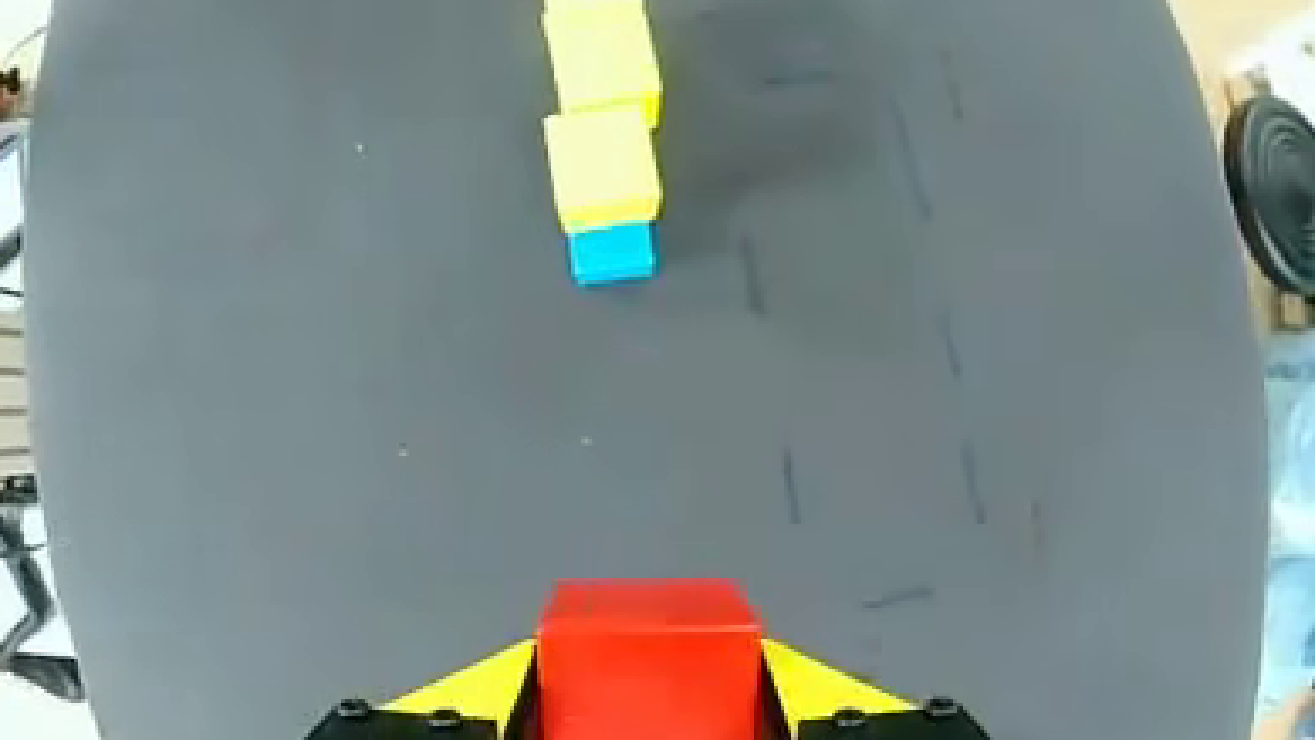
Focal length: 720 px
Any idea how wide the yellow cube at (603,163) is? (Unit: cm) Best guess: 3.0 centimeters.
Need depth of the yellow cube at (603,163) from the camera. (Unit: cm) 20.1 centimeters.
